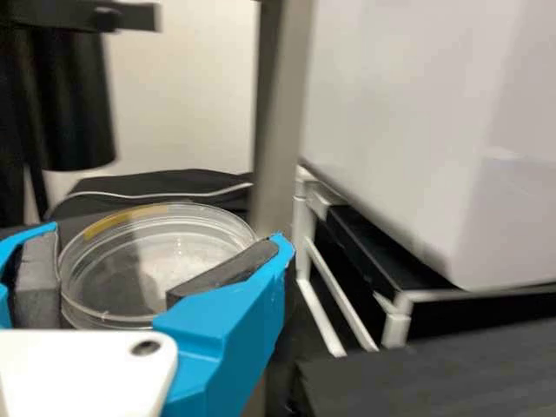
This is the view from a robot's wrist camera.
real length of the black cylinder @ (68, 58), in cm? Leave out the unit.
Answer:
7.0
